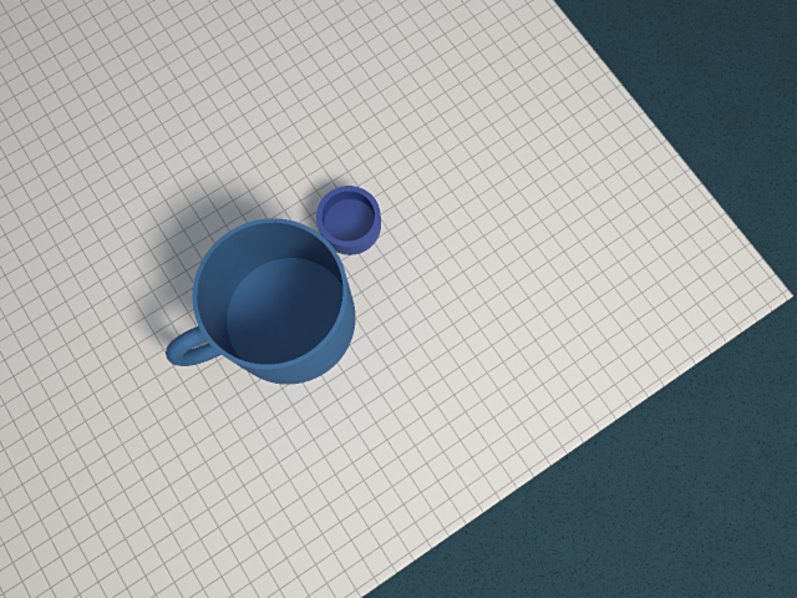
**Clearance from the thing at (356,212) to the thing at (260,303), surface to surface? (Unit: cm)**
1.0

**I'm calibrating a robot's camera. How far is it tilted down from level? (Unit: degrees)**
77

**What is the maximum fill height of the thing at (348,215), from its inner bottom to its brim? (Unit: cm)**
1.4

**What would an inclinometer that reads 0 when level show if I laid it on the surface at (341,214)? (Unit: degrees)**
0

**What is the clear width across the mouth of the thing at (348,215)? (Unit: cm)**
3.4

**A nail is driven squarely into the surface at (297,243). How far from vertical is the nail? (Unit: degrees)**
90

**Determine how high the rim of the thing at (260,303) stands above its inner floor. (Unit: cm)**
6.8

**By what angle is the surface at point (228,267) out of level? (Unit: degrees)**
90

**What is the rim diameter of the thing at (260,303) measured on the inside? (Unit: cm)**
8.0

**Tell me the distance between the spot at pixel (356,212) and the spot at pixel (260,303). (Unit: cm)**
8.6

